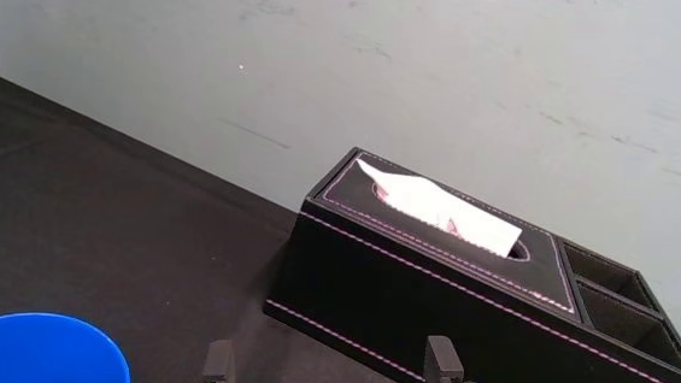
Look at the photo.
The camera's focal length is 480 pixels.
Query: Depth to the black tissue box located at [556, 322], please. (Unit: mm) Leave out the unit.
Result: 260
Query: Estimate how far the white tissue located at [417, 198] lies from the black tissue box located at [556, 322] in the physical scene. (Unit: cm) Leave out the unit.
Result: 11.4
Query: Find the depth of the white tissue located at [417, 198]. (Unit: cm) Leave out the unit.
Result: 32.8
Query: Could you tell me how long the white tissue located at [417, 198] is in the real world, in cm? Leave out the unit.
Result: 10.5
